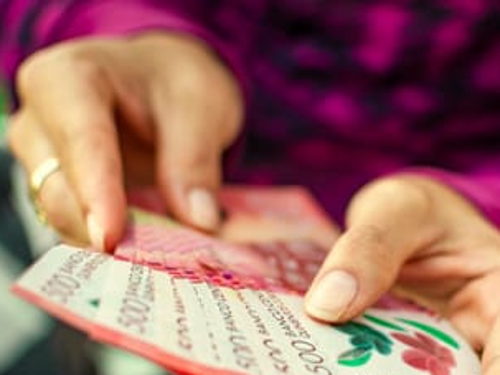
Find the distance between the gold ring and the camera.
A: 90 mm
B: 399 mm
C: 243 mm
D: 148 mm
B
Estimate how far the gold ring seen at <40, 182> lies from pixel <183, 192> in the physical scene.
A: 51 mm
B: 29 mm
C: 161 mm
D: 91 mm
A
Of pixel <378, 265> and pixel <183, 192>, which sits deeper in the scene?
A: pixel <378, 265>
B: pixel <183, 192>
B
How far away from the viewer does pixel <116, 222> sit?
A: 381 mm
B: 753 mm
A
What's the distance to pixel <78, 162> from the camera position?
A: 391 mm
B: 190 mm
A
